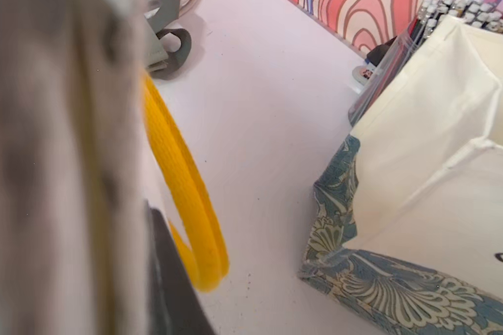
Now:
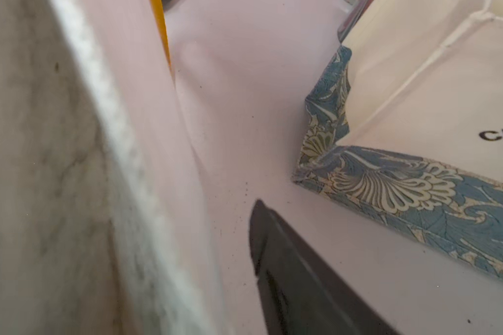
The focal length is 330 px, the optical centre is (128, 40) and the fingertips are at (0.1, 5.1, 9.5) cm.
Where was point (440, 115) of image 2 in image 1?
[451, 231]
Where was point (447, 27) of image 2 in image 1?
[452, 142]
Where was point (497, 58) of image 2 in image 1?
out of view
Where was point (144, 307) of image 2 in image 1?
out of view
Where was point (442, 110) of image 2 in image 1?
[452, 226]
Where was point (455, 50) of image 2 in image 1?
[458, 171]
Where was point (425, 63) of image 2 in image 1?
[429, 180]
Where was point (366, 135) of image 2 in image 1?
[374, 240]
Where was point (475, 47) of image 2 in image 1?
[479, 170]
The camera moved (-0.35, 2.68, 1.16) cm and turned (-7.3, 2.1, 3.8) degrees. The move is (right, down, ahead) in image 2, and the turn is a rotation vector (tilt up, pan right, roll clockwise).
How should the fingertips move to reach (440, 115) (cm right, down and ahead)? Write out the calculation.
Same point in image 1: (451, 231)
Lens distortion: small, but non-square pixels can throw off triangulation
Depth by eye ≈ 23.2 cm
Right of the camera ≈ 22.0 cm
Down from the camera ≈ 5.0 cm
From the fingertips = (right, down, depth) - fingertips = (22.0, 5.0, 23.2) - (0.1, 5.1, 9.5) = (21.9, -0.1, 13.7) cm
Would the fingertips close on that exact spot? no
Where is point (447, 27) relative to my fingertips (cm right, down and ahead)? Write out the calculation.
Same point in image 1: (452, 142)
Lens distortion: small, but non-square pixels can throw off triangulation
Depth by eye ≈ 21.0 cm
Right of the camera = (x - centre x) · depth / focal length = (447 - 128) · 21.0 / 330 = 20.3 cm
Down from the camera = (y - centre y) · depth / focal length = (27 - 40) · 21.0 / 330 = -0.8 cm
From the fingertips = (right, down, depth) - fingertips = (20.3, -0.8, 21.0) - (0.1, 5.1, 9.5) = (20.2, -5.9, 11.5) cm
Would the fingertips close on that exact spot? no
